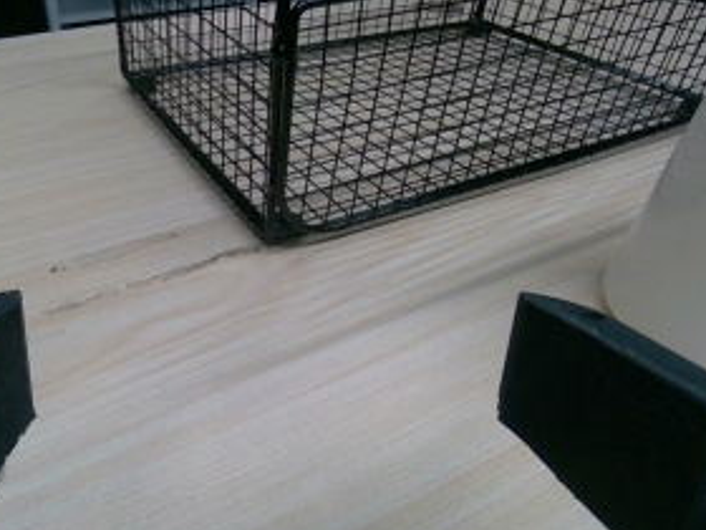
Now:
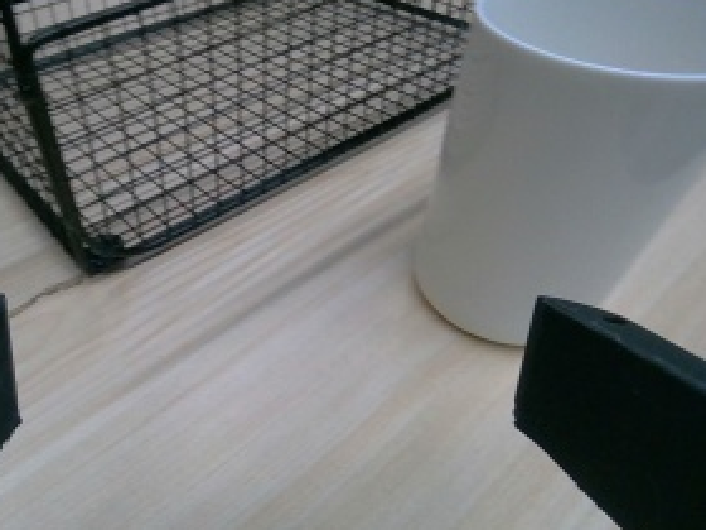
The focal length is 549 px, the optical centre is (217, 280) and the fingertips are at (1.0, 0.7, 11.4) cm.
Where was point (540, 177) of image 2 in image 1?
out of view
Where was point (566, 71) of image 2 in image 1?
out of view
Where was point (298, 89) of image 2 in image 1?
[472, 115]
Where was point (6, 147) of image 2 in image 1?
[189, 126]
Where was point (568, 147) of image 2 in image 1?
out of view
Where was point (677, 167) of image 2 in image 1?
out of view
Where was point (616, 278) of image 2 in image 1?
out of view
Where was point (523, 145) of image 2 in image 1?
out of view
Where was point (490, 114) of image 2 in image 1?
out of view
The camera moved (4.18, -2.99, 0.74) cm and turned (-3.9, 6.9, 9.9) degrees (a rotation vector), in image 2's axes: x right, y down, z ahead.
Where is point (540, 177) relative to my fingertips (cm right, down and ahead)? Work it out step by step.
Match in image 1: out of view, so can't triangulate
Depth by eye ~ 14.5 cm
Right of the camera = (x - centre x) * depth / focal length = (540 - 217) * 14.5 / 549 = 8.5 cm
Down from the camera = (y - centre y) * depth / focal length = (177 - 280) * 14.5 / 549 = -2.7 cm
From the fingertips = (right, down, depth) - fingertips = (8.5, -2.7, 14.5) - (1.0, 0.7, 11.4) = (7.5, -3.4, 3.1) cm
If I closed now, would that point be between the fingertips? no
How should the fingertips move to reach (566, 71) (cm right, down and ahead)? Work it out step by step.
Match in image 1: out of view, so can't triangulate
Depth by eye ~ 12.6 cm
Right of the camera = (x - centre x) * depth / focal length = (566 - 217) * 12.6 / 549 = 8.0 cm
Down from the camera = (y - centre y) * depth / focal length = (71 - 280) * 12.6 / 549 = -4.8 cm
From the fingertips = (right, down, depth) - fingertips = (8.0, -4.8, 12.6) - (1.0, 0.7, 11.4) = (7.0, -5.5, 1.2) cm
If I closed now, would that point be between the fingertips? no
